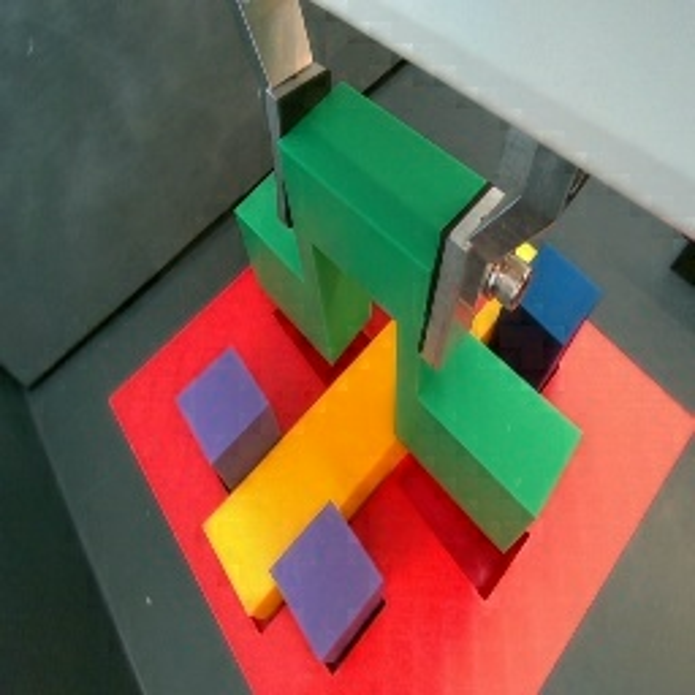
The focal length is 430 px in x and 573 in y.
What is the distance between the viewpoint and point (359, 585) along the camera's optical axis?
0.150 meters

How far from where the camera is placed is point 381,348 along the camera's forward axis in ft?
0.710

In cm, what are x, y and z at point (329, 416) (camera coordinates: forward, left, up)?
(20.5, 0.5, -2.4)

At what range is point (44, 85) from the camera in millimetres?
295

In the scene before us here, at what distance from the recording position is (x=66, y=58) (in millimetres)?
298

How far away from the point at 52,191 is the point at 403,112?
29.6 centimetres

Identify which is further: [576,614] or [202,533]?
[202,533]

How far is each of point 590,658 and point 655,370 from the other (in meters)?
0.152

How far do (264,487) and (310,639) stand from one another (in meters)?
0.062

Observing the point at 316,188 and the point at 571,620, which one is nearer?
the point at 316,188

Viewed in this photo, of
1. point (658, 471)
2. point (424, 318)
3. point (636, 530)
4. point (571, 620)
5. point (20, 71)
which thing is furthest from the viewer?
point (20, 71)

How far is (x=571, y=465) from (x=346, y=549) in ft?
0.428

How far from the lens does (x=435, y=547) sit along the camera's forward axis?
0.206 metres

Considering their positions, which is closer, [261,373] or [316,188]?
[316,188]

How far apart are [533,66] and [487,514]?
0.145 metres

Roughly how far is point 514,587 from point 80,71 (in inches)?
14.60

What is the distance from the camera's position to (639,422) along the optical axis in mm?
220

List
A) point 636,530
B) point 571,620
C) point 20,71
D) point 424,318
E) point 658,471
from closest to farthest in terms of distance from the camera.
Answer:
point 424,318 < point 571,620 < point 658,471 < point 636,530 < point 20,71

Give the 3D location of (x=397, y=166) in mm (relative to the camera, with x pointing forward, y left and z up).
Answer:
(137, -19, 44)

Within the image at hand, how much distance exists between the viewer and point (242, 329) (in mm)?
259

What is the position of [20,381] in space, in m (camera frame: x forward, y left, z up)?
(0.316, 0.240, -0.017)

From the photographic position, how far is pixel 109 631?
0.812 ft

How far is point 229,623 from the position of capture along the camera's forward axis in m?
0.199
